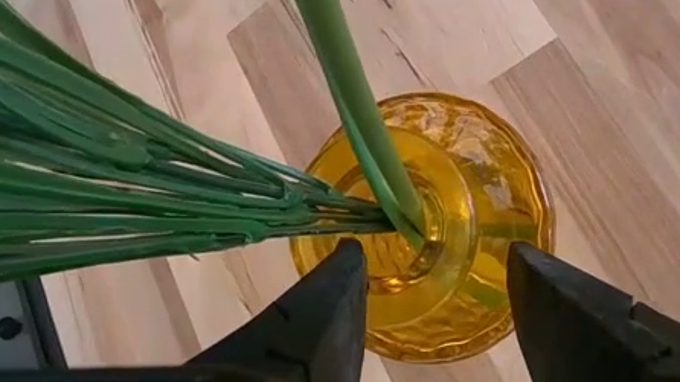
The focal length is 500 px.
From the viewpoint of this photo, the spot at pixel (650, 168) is 167 mm away.
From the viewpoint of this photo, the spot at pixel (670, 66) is 165 mm away.
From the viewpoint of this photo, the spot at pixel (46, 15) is 343 mm away.
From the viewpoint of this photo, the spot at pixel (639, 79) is 170 mm away.
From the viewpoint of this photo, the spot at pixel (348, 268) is 90 mm away.
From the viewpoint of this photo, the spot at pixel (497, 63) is 196 mm away.
